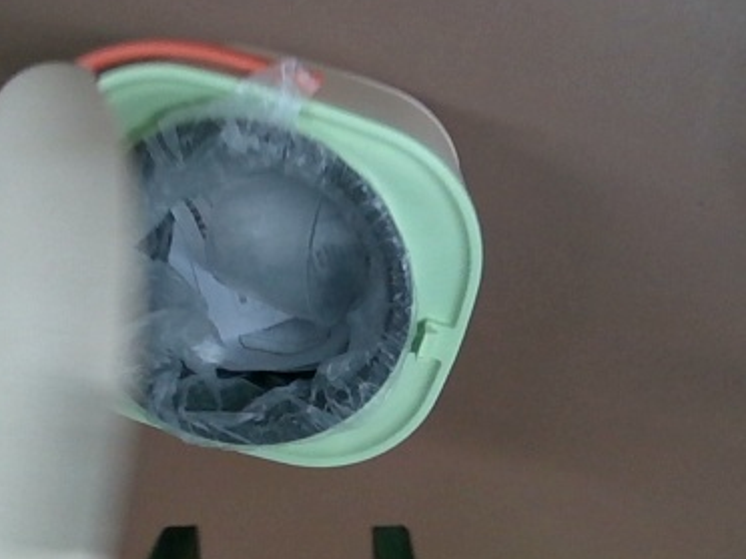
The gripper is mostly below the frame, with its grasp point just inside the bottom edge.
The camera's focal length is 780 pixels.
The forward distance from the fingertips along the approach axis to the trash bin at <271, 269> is 6in.
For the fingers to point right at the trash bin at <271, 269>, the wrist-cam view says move up.
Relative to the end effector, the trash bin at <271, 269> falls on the left.
